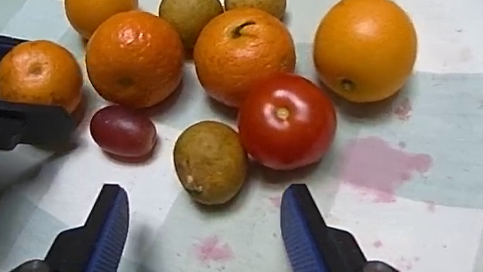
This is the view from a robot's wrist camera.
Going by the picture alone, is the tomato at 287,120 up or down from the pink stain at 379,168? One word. Up
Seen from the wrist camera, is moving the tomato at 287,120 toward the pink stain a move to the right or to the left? Right
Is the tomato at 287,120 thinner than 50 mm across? Yes
